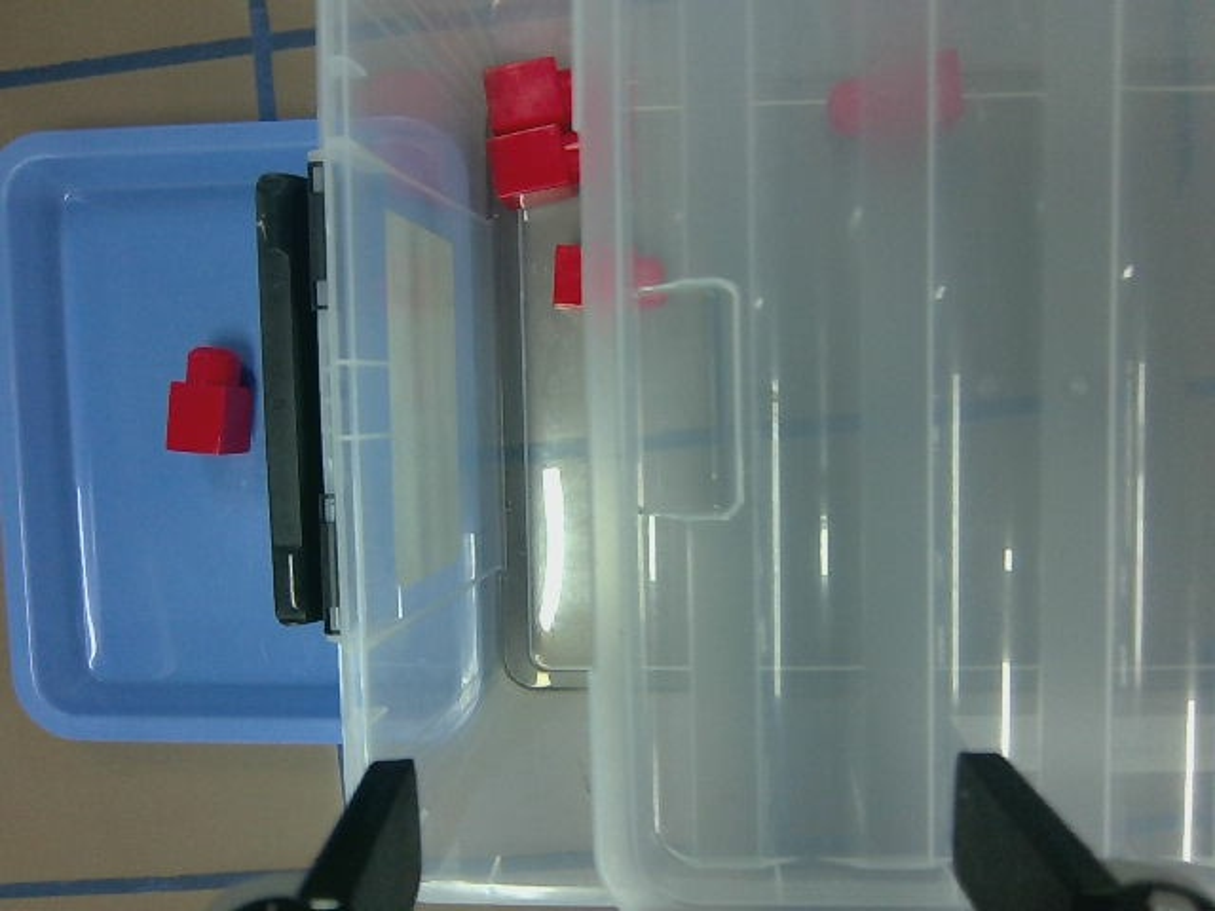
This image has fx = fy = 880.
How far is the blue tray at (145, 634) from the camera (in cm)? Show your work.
Physical size ≈ 32.2 cm
Edges: (149, 130), (175, 738)
Apparent size = √((175 − 149)² + (738 − 130)²) = 609 px
Depth = focal length × physical size ÷ apparent size = 880 × 32.2 ÷ 609 = 46.5 cm
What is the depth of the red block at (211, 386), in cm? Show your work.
Physical size ≈ 5.6 cm
Edges: (207, 452), (214, 348)
Apparent size = √((214 − 207)² + (452 − 348)²) = 104 px
Depth = focal length × physical size ÷ apparent size = 880 × 5.6 ÷ 104 = 47.4 cm
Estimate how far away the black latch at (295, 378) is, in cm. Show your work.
Physical size ≈ 15.5 cm
Edges: (288, 176), (304, 622)
Apparent size = √((304 − 288)² + (622 − 176)²) = 446 px
Depth = focal length × physical size ÷ apparent size = 880 × 15.5 ÷ 446 = 30.6 cm
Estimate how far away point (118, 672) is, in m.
0.49
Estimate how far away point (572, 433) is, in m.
0.46
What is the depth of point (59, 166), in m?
0.47
